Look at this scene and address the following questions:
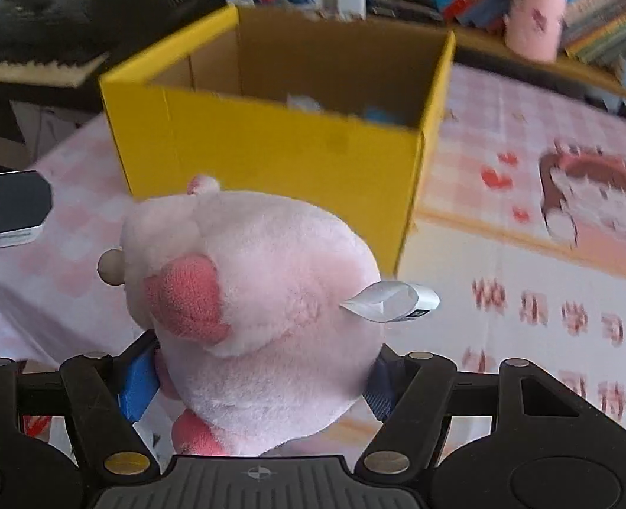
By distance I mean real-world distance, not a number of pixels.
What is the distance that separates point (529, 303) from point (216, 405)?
27.6 centimetres

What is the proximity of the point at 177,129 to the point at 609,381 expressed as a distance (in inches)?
14.12

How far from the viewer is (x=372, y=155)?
0.814ft

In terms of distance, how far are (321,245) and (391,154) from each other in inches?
6.31

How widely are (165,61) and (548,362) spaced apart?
15.11 inches

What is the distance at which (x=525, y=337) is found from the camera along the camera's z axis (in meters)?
0.281

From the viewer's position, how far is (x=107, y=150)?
422 millimetres

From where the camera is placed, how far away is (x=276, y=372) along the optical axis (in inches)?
3.73

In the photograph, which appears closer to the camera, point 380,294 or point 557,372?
point 380,294

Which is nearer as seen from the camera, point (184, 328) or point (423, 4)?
point (184, 328)

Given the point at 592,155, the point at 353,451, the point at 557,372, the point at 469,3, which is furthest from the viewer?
the point at 469,3

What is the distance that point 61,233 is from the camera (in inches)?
13.15

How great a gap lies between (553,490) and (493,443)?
0.014 meters

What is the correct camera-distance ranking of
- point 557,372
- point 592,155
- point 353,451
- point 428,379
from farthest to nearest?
point 592,155, point 557,372, point 353,451, point 428,379

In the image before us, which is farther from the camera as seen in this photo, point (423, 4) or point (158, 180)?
point (423, 4)

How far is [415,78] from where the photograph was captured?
0.406m

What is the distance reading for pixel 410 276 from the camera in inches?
12.48

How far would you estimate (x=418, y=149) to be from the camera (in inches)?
9.29

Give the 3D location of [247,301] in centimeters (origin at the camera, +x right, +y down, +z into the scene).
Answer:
(-1.3, 1.0, 8.9)

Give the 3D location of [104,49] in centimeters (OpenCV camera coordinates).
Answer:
(-32.7, -32.8, 59.3)

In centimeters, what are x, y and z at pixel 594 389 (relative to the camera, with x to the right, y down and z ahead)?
(19.8, 9.4, 25.1)

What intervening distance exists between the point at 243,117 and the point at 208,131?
0.033 m

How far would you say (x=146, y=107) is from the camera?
28.5 cm
